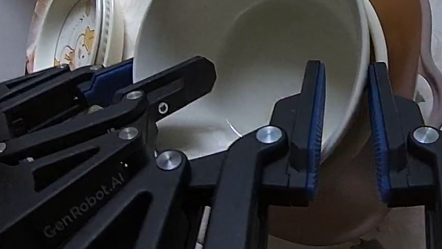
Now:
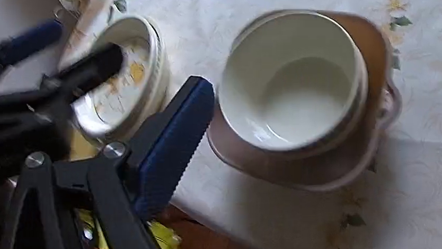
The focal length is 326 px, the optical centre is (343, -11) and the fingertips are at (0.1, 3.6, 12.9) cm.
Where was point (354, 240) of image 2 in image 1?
out of view
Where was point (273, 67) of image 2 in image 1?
[231, 16]
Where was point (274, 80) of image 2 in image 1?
[233, 38]
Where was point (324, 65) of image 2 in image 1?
[307, 9]
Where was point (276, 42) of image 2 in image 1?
out of view
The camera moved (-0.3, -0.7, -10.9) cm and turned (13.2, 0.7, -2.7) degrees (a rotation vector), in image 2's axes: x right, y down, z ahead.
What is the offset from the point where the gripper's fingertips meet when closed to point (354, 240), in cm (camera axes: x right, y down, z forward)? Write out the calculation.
Match in image 1: out of view, so can't triangulate
Estimated depth ≈ 20.6 cm
Right of the camera ≈ 0.9 cm
Down from the camera ≈ 20.2 cm
Offset = (right, down, depth) − fingertips = (0.9, 20.2, 20.6) − (0.1, 3.6, 12.9) = (0.8, 16.6, 7.7) cm
Between the fingers? no
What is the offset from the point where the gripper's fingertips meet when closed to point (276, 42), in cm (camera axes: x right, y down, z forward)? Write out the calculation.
Match in image 1: out of view, so can't triangulate
Estimated depth ≈ 27.2 cm
Right of the camera ≈ -5.8 cm
Down from the camera ≈ 4.5 cm
Offset = (right, down, depth) − fingertips = (-5.8, 4.5, 27.2) − (0.1, 3.6, 12.9) = (-5.9, 0.9, 14.3) cm
Between the fingers? no
